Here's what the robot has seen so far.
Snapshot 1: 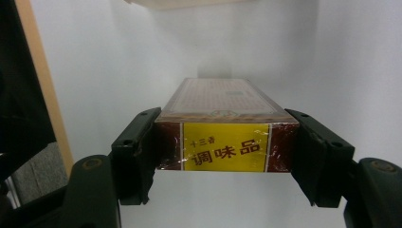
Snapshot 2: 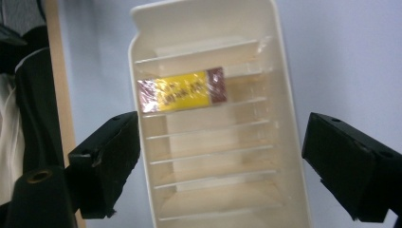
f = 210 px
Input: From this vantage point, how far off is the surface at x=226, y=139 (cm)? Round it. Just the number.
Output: 26
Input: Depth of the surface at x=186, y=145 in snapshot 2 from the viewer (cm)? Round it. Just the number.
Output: 26
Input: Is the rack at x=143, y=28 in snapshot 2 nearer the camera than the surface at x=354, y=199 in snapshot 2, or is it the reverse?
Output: surface at x=354, y=199 in snapshot 2
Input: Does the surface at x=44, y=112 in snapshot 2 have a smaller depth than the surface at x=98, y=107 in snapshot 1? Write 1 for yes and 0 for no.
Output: 0
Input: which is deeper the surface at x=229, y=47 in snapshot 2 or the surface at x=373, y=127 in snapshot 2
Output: surface at x=373, y=127 in snapshot 2
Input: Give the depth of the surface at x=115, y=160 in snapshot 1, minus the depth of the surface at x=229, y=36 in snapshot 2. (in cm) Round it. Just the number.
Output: -18
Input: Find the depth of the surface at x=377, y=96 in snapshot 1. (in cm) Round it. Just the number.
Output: 22
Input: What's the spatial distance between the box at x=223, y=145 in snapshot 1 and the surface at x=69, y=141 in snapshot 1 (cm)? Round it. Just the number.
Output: 25
